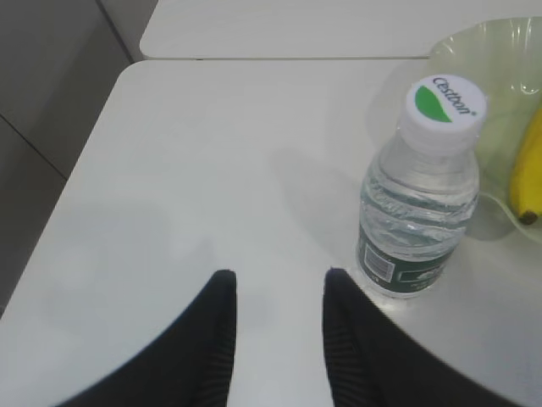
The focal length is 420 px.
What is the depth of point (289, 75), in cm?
44.6
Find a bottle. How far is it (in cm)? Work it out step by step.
Location: (420, 186)
Edges: (371, 164), (474, 207)
Span in pixels = sqrt((474 - 371)**2 + (207 - 164)**2) = 112 px
Real span ~ 5.4 cm
Distance = focal length * real span / span in pixels = 420 * 5.4 / 112 = 20.2 cm
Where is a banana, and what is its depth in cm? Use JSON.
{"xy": [526, 180], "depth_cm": 29.9}
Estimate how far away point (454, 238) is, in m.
0.22
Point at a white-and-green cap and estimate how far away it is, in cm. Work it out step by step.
Location: (443, 116)
Edges: (431, 154), (455, 77)
Span in pixels = sqrt((455 - 431)**2 + (154 - 77)**2) = 81 px
Real span ~ 3.3 cm
Distance = focal length * real span / span in pixels = 420 * 3.3 / 81 = 17.1 cm
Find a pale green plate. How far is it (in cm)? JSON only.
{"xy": [497, 54], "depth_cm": 37.3}
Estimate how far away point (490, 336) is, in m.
0.28
